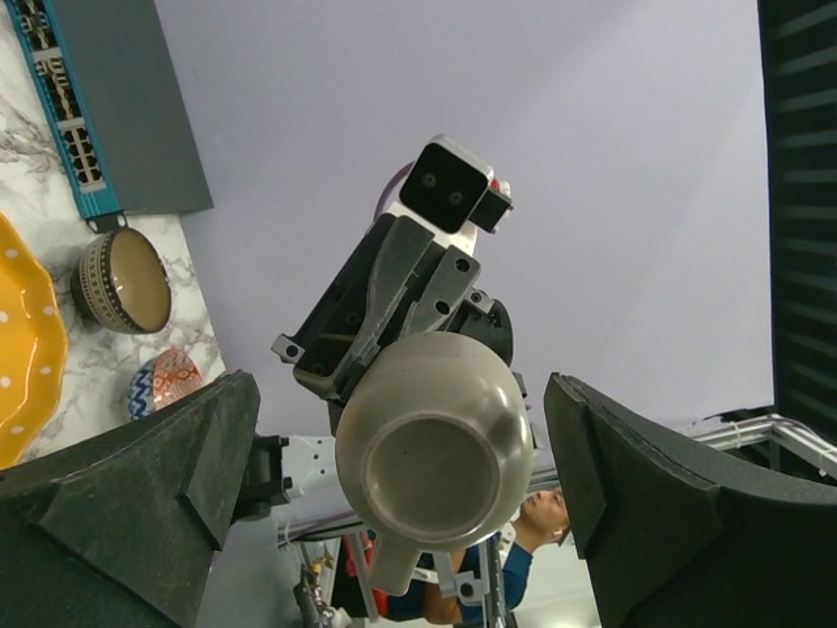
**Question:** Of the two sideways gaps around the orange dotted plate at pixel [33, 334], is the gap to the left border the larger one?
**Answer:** no

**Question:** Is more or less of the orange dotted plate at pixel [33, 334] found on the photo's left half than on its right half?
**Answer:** more

